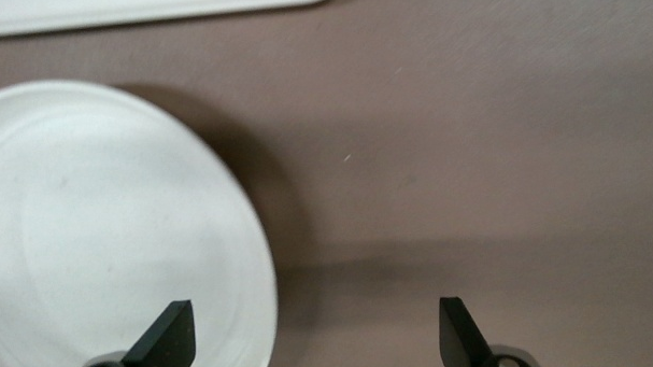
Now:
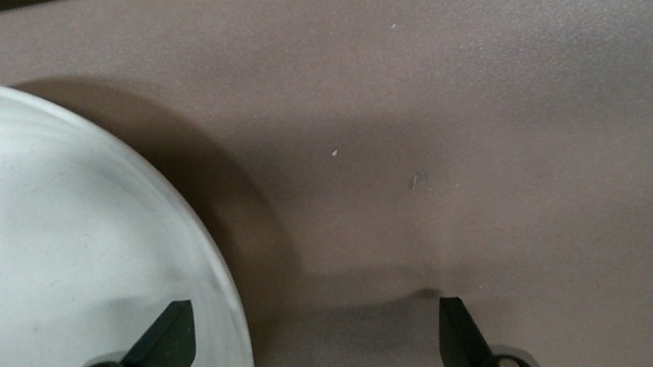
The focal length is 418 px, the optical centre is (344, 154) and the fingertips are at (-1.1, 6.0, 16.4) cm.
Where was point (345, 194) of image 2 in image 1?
[354, 188]
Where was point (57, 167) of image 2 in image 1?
[139, 149]
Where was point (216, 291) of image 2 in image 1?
[251, 252]
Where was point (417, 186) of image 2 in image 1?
[410, 187]
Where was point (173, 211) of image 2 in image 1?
[225, 189]
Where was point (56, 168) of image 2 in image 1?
[138, 149]
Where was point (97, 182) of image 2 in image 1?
[168, 163]
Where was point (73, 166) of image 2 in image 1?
[152, 149]
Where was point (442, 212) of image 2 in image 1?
[430, 208]
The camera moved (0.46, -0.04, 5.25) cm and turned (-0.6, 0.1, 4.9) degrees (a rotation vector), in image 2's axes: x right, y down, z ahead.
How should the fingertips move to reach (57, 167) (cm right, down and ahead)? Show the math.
In image 1: (139, 149)
Lens distortion: small
Without the rotation = (139, 149) rotated by (0.6, -0.1, -4.9) degrees = (138, 162)
Shift in x = 138 - 57 = 81 px
Pixels from centre = 138 - 344 = -206 px
Depth = (focal length × move right - pixels from centre × move ahead) / shift = (418 × 0.46 - (-206) × 5.25) / 81 = (192.28 - (-1081.5)) / 81 = 1273.78 / 81 = 15.7 cm
Right of the camera = (x - centre x) × depth / focal length = (57 - 344) × 15.7 / 418 = -10.8 cm
Down from the camera = (y - centre y) × depth / focal length = (167 - 154) × 15.7 / 418 = 0.5 cm
Offset = (right, down, depth) - fingertips = (-10.8, 0.5, 15.7) - (-1.1, 6.0, 16.4) = (-9.7, -5.5, -0.7) cm
Between the fingers? no
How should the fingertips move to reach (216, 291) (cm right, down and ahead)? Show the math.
In image 1: (251, 252)
Lens distortion: small
Without the rotation = (251, 252) rotated by (0.6, -0.1, -4.9) degrees = (259, 255)
Shift in x = 259 - 216 = 43 px
Pixels from centre = 259 - 344 = -85 px
Depth = (focal length × move right - pixels from centre × move ahead) / shift = (418 × 0.46 - (-85) × 5.25) / 43 = (192.28 - (-446.25)) / 43 = 638.53 / 43 = 14.8 cm
Right of the camera = (x - centre x) × depth / focal length = (216 - 344) × 14.8 / 418 = -4.5 cm
Down from the camera = (y - centre y) × depth / focal length = (291 - 154) × 14.8 / 418 = 4.9 cm
Offset = (right, down, depth) - fingertips = (-4.5, 4.9, 14.8) - (-1.1, 6.0, 16.4) = (-3.4, -1.1, -1.6) cm
Between the fingers? maybe
